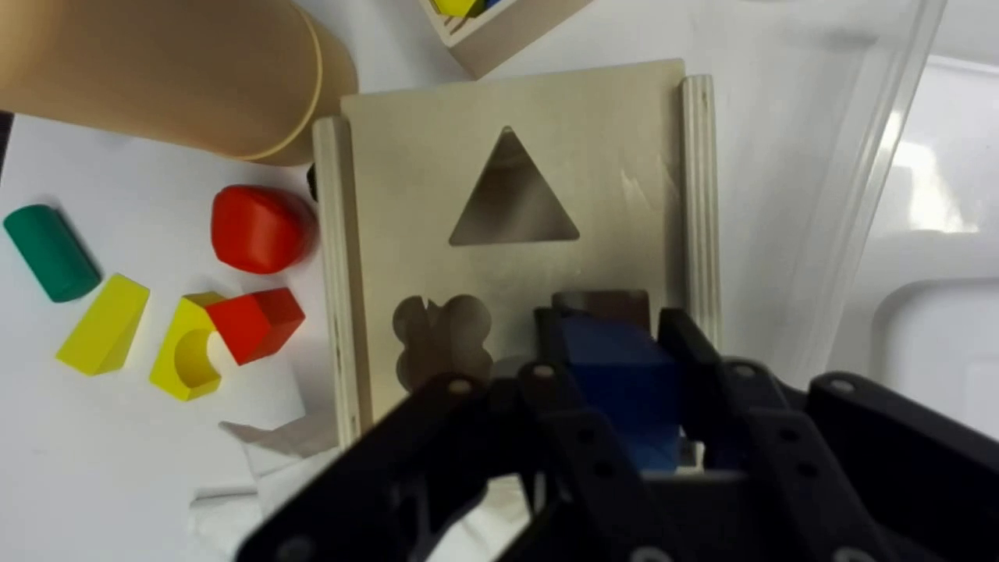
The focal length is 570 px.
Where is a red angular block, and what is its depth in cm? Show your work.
Location: (258, 318)
Edge pixels: (222, 336), (301, 309)
Apparent size = sqrt((301 - 222)^2 + (336 - 309)^2) = 83 px
Actual size ≈ 4.7 cm
Depth = focal length * actual size / apparent size = 570 * 4.7 / 83 = 32.3 cm
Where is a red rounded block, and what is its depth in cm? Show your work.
Location: (265, 227)
Edge pixels: (258, 273), (268, 187)
Apparent size = sqrt((268 - 258)^2 + (273 - 187)^2) = 87 px
Actual size ≈ 5.0 cm
Depth = focal length * actual size / apparent size = 570 * 5.0 / 87 = 32.8 cm
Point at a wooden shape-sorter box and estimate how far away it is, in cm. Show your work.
Location: (518, 188)
Edge pixels: (326, 272), (716, 229)
Apparent size = sqrt((716 - 326)^2 + (272 - 229)^2) = 392 px
Actual size ≈ 13.9 cm
Depth = focal length * actual size / apparent size = 570 * 13.9 / 392 = 20.2 cm
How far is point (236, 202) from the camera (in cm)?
31.8
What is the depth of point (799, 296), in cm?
31.8
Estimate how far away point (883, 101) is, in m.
0.302
